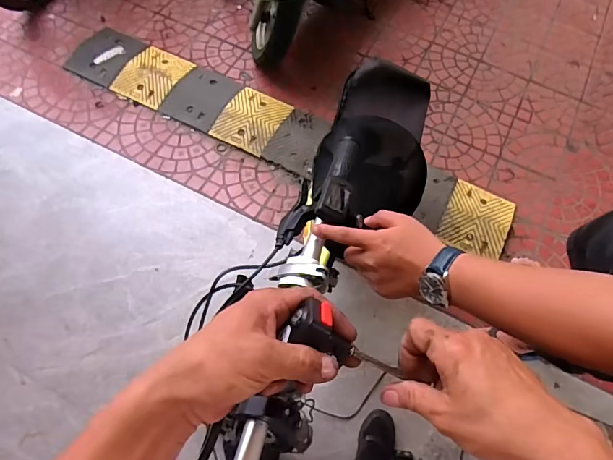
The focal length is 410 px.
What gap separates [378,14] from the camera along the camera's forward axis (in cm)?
200.0

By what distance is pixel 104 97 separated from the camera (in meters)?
1.781

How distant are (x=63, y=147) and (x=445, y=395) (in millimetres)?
1779

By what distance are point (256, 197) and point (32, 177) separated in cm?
84.6

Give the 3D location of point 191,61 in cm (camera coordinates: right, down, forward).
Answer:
(-50.7, -75.3, 187.8)

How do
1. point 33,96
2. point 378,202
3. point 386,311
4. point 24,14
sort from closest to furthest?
point 378,202, point 386,311, point 33,96, point 24,14

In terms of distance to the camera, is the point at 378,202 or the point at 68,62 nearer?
the point at 378,202

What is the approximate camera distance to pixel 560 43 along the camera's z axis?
77.41 inches

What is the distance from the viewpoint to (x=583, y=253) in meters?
0.978

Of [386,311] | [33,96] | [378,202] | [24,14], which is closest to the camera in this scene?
[378,202]

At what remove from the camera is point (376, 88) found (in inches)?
41.58

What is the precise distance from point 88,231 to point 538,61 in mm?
2093

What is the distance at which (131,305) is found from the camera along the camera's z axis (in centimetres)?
143.9

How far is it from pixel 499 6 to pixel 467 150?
97.0cm

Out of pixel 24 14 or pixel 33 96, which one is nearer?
pixel 33 96

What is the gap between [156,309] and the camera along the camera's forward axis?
1446 mm

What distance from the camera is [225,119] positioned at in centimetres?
171.8

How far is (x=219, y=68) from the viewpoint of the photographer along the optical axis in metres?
1.864

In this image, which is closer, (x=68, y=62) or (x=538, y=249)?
(x=538, y=249)

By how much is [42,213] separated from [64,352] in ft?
1.725

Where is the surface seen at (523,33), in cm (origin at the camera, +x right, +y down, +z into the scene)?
(108.4, -97.7, 199.5)

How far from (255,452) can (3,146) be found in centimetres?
180.6

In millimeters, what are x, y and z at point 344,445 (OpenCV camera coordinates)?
(117, 652, 1247)
